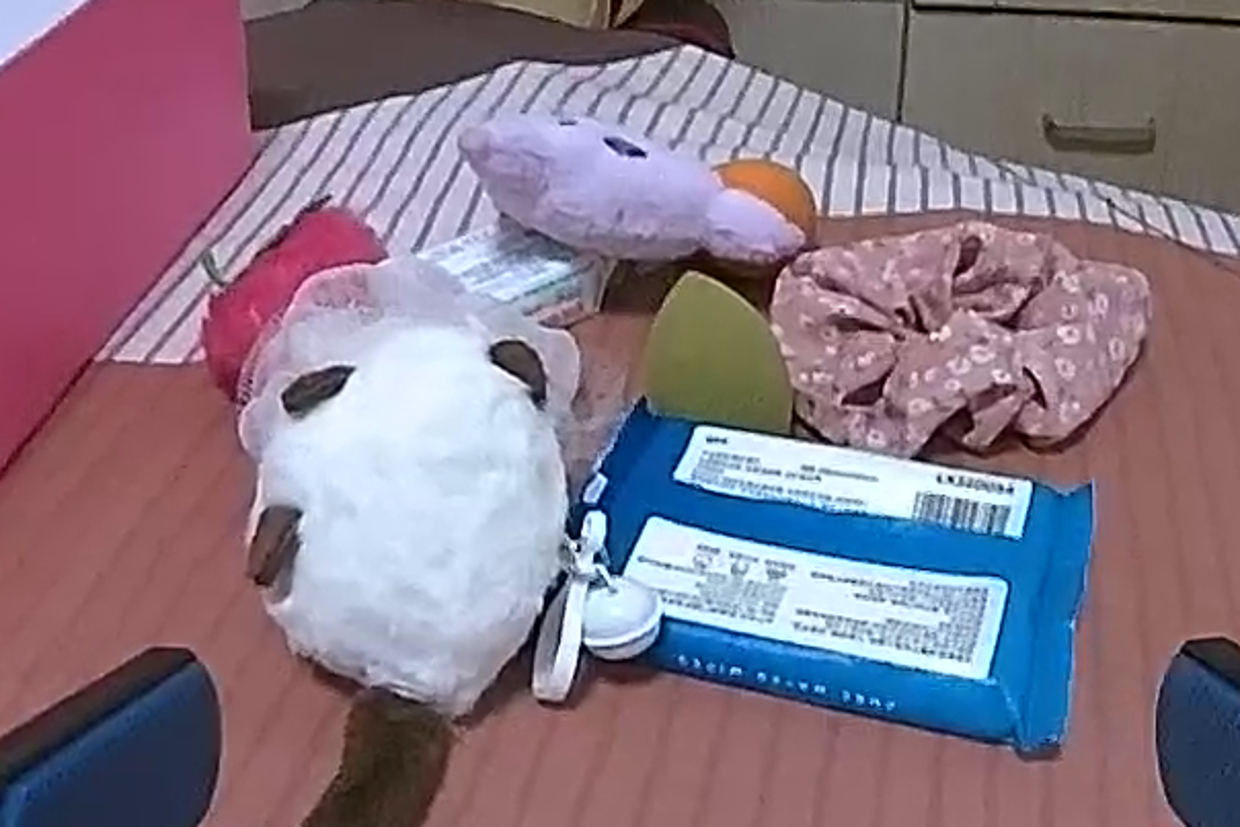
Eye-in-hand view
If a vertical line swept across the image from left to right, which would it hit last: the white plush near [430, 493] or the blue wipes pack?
The blue wipes pack
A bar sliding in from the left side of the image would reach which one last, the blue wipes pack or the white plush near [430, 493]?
The blue wipes pack
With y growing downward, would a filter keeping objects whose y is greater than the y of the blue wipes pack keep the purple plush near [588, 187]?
No
